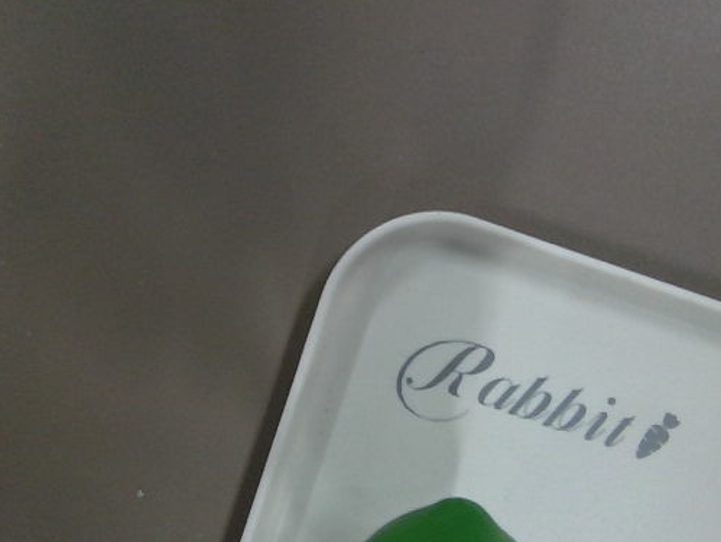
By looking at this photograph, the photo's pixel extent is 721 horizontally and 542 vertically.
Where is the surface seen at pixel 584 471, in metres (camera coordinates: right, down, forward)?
(0.071, 0.064, 0.207)

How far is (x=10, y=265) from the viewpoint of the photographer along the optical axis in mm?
213

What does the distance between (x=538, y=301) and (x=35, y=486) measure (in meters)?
0.169

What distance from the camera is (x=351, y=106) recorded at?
20.6cm

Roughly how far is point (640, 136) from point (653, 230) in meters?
0.029

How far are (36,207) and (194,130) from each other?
0.054m

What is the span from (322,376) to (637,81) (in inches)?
5.16

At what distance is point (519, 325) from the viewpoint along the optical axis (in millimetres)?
206

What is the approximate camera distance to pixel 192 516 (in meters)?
0.215

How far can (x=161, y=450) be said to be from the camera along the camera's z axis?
0.703 feet

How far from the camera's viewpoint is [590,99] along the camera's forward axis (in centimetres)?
20.3

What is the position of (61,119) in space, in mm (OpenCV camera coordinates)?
(-90, -46, 210)

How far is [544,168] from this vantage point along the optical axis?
0.205m

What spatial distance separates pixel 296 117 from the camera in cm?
20.7

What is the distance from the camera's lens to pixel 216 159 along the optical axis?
0.209 m

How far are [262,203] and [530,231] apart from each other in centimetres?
8.3

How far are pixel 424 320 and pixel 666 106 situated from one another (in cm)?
9.9

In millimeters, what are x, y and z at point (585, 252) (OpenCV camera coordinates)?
(70, -6, 205)
